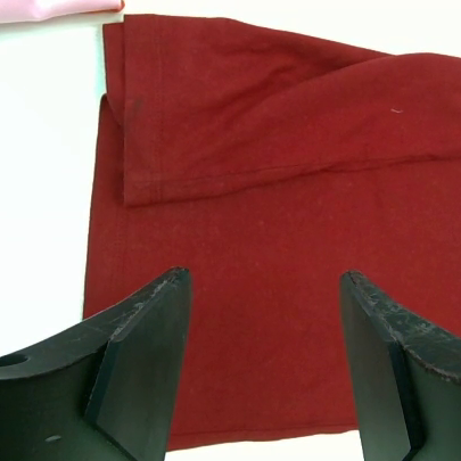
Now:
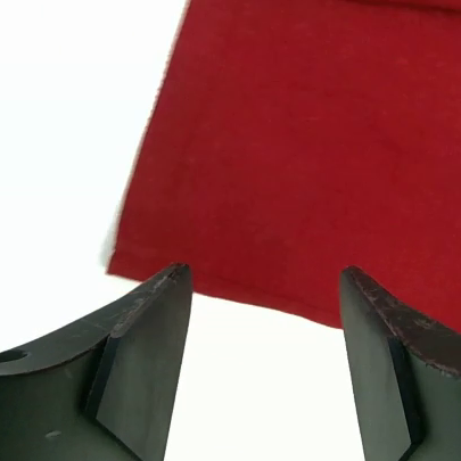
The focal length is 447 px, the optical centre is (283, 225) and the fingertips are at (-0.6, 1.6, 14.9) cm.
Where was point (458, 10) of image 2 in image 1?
[286, 178]
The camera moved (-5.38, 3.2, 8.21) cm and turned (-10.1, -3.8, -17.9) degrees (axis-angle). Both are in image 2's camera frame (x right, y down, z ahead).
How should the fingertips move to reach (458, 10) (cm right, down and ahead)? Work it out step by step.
Match in image 1: (286, 178)
Lens distortion: small
Without the rotation = (286, 178) rotated by (10.1, 3.8, 17.9) degrees = (343, 105)
Parallax in x = 343 − 458 = -115 px
Pixels from centre = 343 − 283 = 60 px
Depth = (focal length × move right − pixels from centre × move ahead) / parallax = (447 × (-5.38) − 60 × 8.21) / (-115) = (-2404.86 − 492.6) / (-115) = -2897.46 / (-115) = 25.2 cm
Right of the camera = (x − centre x) × depth / focal length = (458 − 283) × 25.2 / 447 = 9.9 cm
Down from the camera = (y − centre y) × depth / focal length = (10 − 225) × 25.2 / 447 = -12.1 cm
Offset = (right, down, depth) − fingertips = (9.9, -12.1, 25.2) − (-0.6, 1.6, 14.9) = (10.5, -13.7, 10.3) cm
Would closing now pinch that exact spot? no
